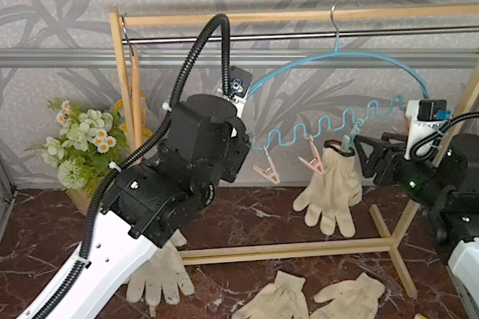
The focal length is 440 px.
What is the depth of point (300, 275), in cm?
103.0
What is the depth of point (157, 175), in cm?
47.9
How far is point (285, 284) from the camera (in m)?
1.023
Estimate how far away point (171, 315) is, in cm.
97.8
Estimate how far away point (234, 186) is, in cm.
123.5
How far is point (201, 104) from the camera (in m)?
0.472
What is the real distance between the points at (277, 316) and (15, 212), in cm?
73.3
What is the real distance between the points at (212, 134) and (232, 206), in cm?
72.6
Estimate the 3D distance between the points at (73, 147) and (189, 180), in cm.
49.2
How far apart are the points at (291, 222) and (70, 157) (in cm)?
57.5
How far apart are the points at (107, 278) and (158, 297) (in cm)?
44.1
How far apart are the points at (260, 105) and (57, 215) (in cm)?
60.2
